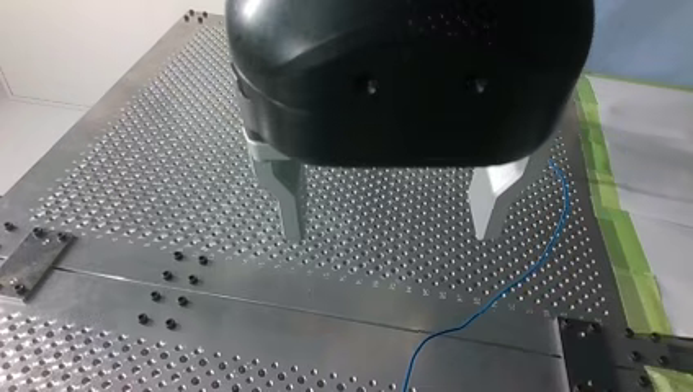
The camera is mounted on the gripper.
Next: depth of the surface at [76, 111] minus depth of the surface at [121, 311].
Answer:
Roughly 1359 millimeters farther from the camera.
How far does the green tape at [628, 245] lie from the point of view of this shot?
Answer:
Maybe 674 millimeters.
Range to the surface at [615, 361]?
Answer:
Approximately 539 millimeters.
Tell me the distance between the camera and the surface at [303, 325].
Answer:
540 millimeters, roughly.
